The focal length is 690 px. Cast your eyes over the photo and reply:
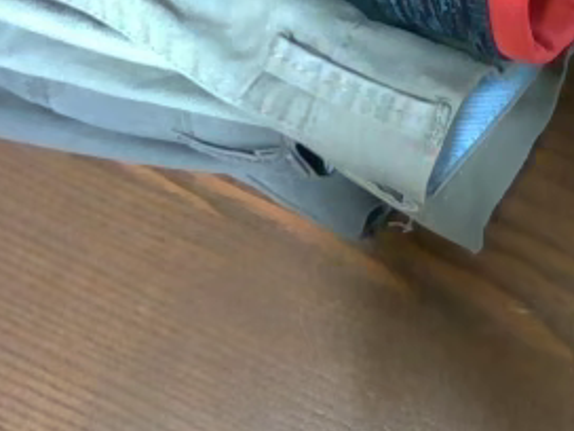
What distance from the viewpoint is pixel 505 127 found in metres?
0.205

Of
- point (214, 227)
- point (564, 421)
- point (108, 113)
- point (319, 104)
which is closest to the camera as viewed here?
point (319, 104)

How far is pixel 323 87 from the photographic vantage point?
0.184 m

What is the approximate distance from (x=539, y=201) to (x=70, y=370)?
0.175 metres

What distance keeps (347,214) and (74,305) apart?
0.105 m

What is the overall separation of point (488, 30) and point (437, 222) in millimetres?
64

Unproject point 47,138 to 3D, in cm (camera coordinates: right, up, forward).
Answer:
(-8.0, 2.6, 26.3)

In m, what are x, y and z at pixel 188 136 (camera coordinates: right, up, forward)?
(-0.028, 0.024, 0.225)

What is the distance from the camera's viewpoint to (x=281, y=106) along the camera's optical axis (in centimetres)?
19.0

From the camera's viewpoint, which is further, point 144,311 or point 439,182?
point 144,311

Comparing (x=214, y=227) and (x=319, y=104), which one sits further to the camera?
(x=214, y=227)

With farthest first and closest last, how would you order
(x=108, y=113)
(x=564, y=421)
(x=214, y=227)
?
1. (x=214, y=227)
2. (x=108, y=113)
3. (x=564, y=421)

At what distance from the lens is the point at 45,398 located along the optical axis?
254mm

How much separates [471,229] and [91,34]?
0.124m

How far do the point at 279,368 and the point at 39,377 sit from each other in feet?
0.273

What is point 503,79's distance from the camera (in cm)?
19.8

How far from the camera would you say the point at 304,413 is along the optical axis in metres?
0.234

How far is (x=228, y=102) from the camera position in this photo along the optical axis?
0.645ft

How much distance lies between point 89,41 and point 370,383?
13.6cm

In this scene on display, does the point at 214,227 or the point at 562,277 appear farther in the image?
the point at 214,227

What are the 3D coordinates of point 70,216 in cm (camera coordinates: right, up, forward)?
(-7.5, -0.1, 27.0)

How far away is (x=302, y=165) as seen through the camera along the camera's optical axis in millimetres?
208

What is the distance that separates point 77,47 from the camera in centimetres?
22.3
